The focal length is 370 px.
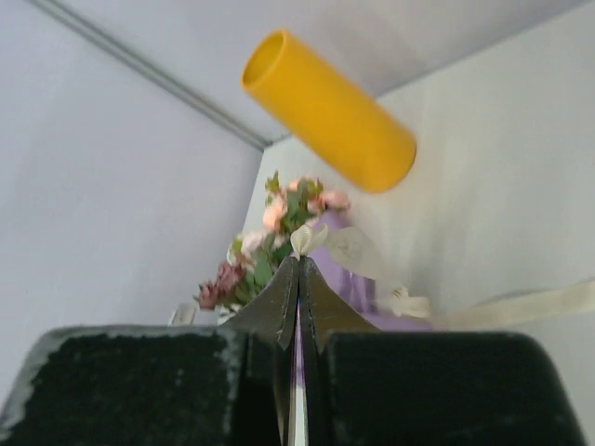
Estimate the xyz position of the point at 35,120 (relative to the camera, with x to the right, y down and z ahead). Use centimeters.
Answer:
(-47.1, -17.4, 63.7)

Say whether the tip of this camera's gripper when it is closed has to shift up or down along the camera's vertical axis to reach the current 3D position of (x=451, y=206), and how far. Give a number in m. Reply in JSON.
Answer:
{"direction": "up", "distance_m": 0.033}

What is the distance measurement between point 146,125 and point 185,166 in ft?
0.386

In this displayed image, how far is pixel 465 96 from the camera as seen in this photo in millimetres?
545

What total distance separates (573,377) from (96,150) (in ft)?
2.623

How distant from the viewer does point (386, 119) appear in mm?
512

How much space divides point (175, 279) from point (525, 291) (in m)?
0.651

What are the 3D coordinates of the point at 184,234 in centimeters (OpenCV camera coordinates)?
(-25.9, 3.5, 80.7)

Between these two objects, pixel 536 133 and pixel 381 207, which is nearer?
pixel 536 133

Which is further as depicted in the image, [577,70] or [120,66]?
[120,66]

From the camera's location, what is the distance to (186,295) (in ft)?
2.602

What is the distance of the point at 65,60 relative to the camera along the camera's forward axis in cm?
68.0

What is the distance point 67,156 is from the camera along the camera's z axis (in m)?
0.664

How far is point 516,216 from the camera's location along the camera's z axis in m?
0.418

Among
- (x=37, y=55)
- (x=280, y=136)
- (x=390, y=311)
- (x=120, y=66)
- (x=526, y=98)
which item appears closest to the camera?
(x=390, y=311)

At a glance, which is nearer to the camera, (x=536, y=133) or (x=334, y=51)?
(x=536, y=133)

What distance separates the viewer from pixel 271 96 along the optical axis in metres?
0.444

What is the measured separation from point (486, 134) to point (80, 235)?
701 millimetres

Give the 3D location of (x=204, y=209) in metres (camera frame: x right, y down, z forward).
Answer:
(-0.226, -0.022, 0.847)

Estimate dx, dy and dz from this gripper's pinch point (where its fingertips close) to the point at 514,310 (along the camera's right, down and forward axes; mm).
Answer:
(230, 82, 230)

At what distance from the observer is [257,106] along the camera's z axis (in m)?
0.846

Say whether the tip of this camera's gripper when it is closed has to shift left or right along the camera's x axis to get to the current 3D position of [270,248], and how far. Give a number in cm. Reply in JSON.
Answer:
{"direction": "left", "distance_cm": 4.8}

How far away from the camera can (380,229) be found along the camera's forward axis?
0.557 meters

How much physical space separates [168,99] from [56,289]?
45.7cm

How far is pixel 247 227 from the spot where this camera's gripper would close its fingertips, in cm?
72.7

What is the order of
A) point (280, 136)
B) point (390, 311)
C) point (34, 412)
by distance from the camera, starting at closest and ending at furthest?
point (34, 412) → point (390, 311) → point (280, 136)

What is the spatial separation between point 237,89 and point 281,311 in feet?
2.590
